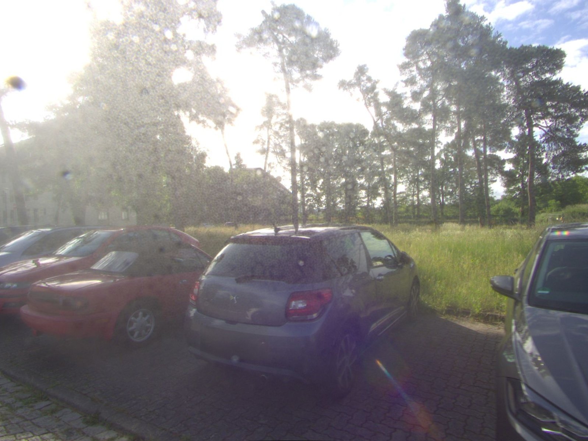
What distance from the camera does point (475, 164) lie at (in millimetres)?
50556

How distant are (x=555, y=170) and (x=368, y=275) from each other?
4493 cm

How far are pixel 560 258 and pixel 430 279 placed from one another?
418 centimetres

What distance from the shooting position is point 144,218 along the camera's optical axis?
2897 centimetres

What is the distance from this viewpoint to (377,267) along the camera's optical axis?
3.95 m

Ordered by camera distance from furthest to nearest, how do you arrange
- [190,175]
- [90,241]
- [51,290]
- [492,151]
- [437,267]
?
[492,151]
[190,175]
[437,267]
[90,241]
[51,290]

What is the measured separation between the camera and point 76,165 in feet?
94.8

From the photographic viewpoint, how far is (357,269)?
3.65m

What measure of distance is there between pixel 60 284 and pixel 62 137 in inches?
434

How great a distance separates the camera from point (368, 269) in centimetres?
374

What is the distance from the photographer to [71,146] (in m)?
13.1

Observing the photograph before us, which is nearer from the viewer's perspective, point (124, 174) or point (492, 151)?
point (124, 174)

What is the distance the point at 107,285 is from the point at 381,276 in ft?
10.3

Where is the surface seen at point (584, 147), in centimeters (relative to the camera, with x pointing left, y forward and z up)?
(-2937, 3710, 707)

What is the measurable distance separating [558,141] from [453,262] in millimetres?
37968

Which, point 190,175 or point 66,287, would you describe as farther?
point 190,175

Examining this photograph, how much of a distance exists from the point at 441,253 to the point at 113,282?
8.26 m

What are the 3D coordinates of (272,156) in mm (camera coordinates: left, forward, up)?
(3666, 62422, 10689)

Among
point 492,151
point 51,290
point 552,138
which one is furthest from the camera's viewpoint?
point 492,151

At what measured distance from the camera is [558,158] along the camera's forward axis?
36.9 metres

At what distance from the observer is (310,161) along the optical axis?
172 feet

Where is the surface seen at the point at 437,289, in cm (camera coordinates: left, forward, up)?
(-247, 626, -115)
